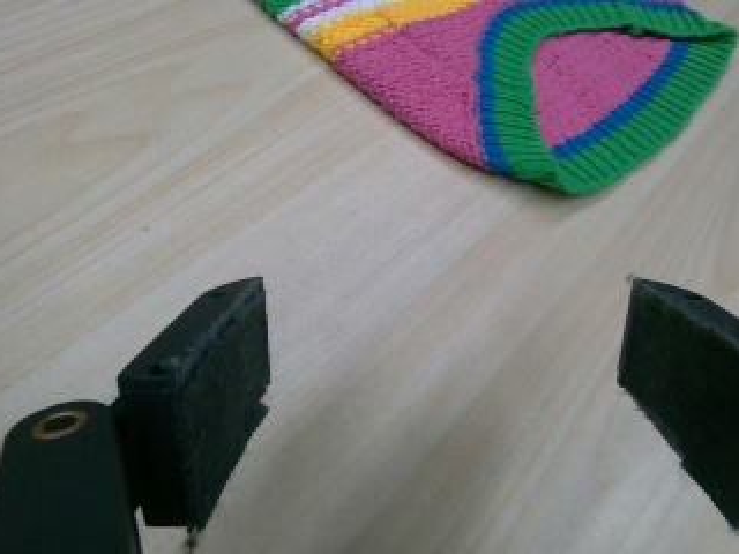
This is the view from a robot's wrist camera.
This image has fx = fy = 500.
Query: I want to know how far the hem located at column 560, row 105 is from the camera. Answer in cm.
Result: Looking through the camera, the hem located at column 560, row 105 is about 19.0 cm away.
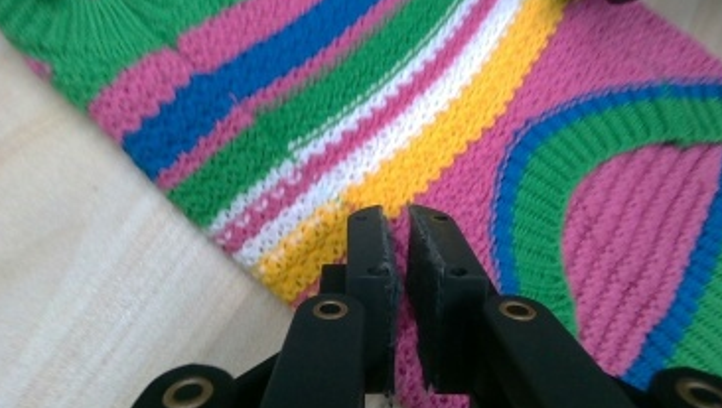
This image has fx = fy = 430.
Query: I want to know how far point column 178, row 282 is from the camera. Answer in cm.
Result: Looking through the camera, point column 178, row 282 is about 11.1 cm away.
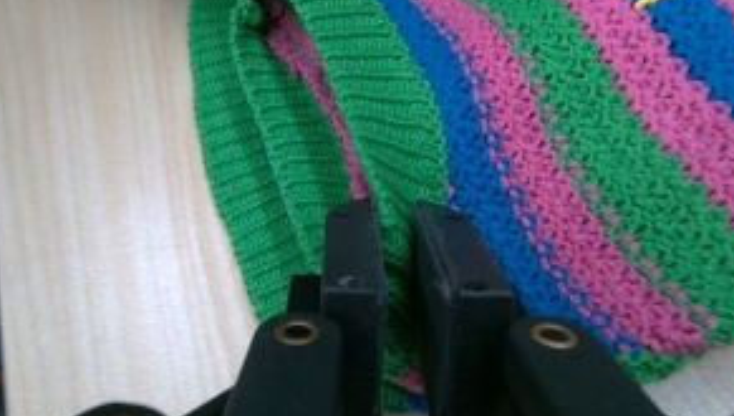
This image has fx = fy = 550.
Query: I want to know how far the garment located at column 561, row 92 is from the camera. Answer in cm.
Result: Looking through the camera, the garment located at column 561, row 92 is about 10.1 cm away.
